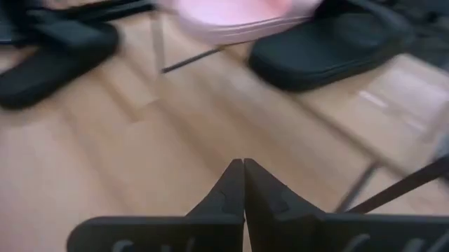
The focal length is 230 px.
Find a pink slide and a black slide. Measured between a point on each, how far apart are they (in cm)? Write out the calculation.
Pink slide: pixel (225, 22), depth ≈ 27.1 cm
Black slide: pixel (358, 33), depth ≈ 27.2 cm
Gap in the image plane ≈ 16.0 cm
Depth gap = 27.2 - 27.1 = 0.1 cm
Straight-line distance = sqrt(gap in the image plane^2 + depth gap^2) = sqrt(16.0^2 + 0.1^2) = 16.0 cm
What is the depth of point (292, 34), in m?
0.27
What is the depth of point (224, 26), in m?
0.27
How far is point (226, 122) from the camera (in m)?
0.40
